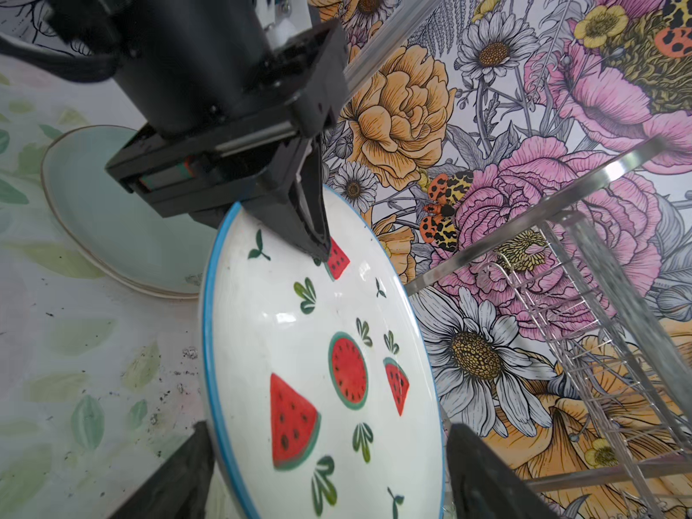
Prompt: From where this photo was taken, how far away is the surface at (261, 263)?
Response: 13.1 cm

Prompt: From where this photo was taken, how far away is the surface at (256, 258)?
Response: 12.8 cm

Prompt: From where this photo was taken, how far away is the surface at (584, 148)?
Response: 52.7 cm

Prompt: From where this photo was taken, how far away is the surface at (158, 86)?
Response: 9.3 cm

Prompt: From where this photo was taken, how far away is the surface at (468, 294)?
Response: 61.8 cm

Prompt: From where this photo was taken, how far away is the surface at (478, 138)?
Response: 60.2 cm

